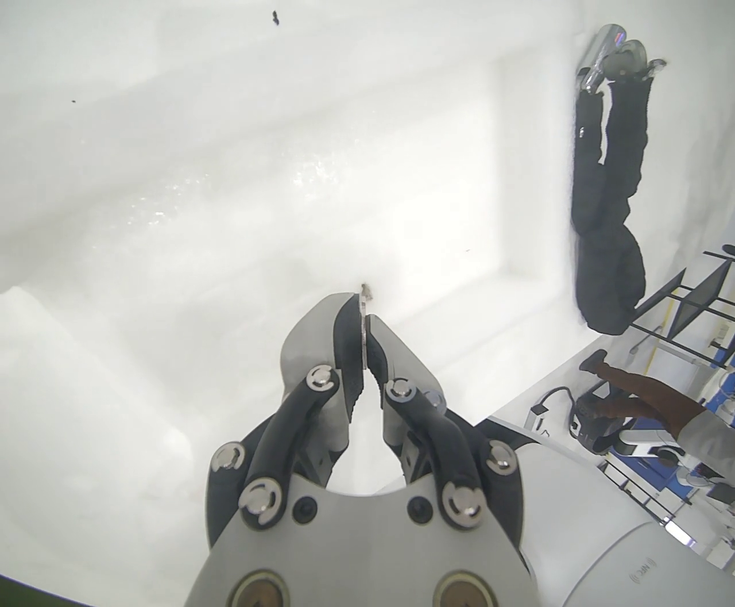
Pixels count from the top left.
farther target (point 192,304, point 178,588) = point 178,588
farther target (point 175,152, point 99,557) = point 99,557
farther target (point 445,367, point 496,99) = point 445,367
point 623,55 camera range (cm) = 14.2
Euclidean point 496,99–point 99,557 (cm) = 40.7
